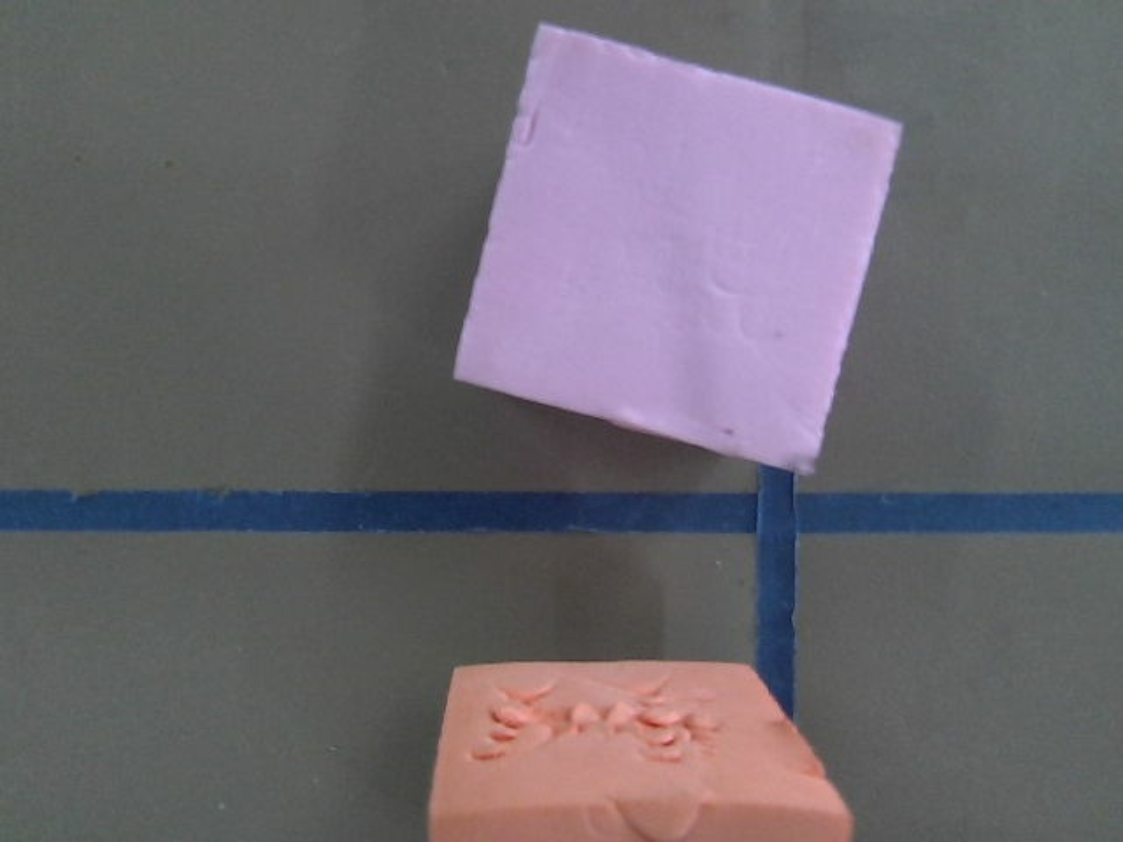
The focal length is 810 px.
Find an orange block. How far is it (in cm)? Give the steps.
Position in the image: (629, 749)
Edge pixels: (439, 751), (811, 751)
Span in pixels = 811 - 439 = 372 px
Actual span ≈ 5.7 cm
Depth = focal length * actual span / span in pixels = 810 * 5.7 / 372 = 12.4 cm
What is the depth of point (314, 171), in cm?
18.7
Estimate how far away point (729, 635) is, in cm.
19.4
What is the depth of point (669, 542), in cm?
19.3
